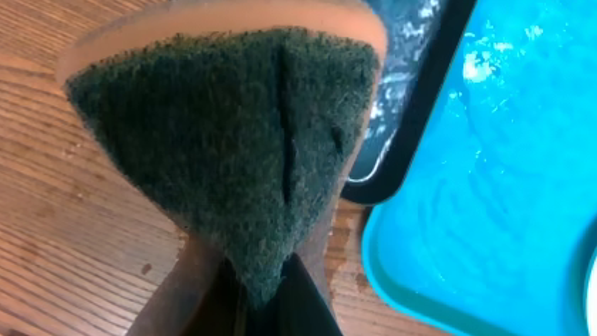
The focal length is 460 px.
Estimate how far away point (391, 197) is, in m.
0.302
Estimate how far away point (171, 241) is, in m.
0.342
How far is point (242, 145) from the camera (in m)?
0.077
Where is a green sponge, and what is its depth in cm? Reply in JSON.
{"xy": [222, 116], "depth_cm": 7.6}
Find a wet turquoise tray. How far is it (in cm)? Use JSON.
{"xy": [569, 127], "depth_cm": 33.1}
